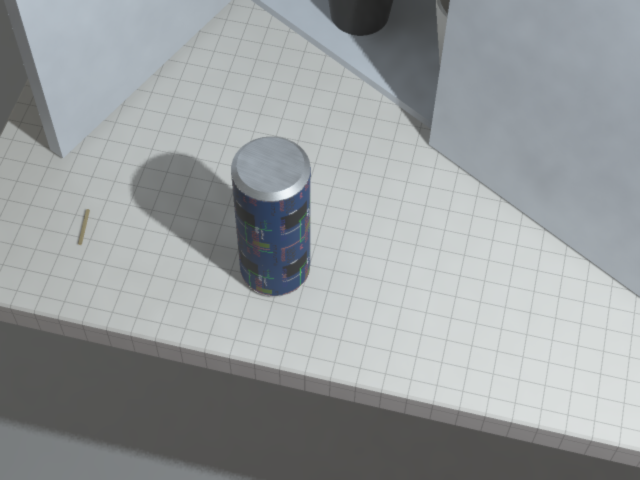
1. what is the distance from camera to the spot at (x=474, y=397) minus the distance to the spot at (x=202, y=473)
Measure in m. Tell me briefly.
Estimated -0.619 m.
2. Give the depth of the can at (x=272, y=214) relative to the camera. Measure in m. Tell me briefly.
About 0.772 m from the camera.
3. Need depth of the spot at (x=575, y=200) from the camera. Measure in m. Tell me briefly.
0.849 m from the camera.
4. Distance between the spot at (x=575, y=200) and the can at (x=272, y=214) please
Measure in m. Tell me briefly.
Looks like 0.232 m.
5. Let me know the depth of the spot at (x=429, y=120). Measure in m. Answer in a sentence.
It's roughly 0.950 m from the lens.
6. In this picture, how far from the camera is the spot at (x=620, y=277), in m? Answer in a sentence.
It's about 0.871 m away.
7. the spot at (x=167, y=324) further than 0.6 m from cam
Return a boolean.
True
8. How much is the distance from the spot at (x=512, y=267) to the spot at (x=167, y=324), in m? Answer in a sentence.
The distance is about 0.264 m.
